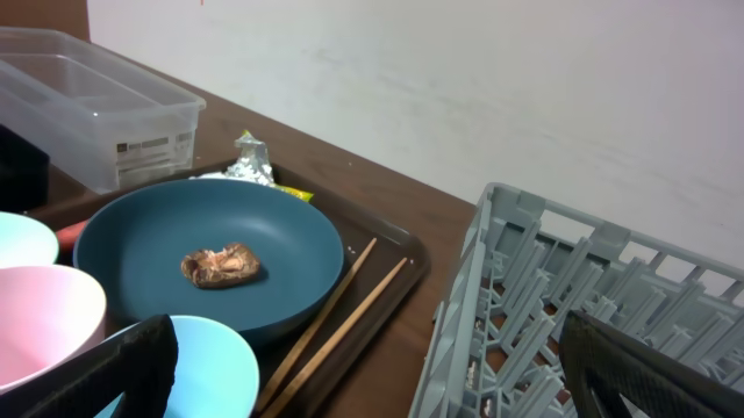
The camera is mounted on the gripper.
To end up at the bowl at (52, 297), should the chopstick at (285, 396) be nudged left or right?
left
Would moving the gripper ahead by 5.5 cm leave its fingertips short of the bowl at (52, 297)? Answer yes or no.
yes
Ignoring horizontal offset, is the bowl at (52, 297) down or up from the chopstick at (285, 396) in the frame?
up
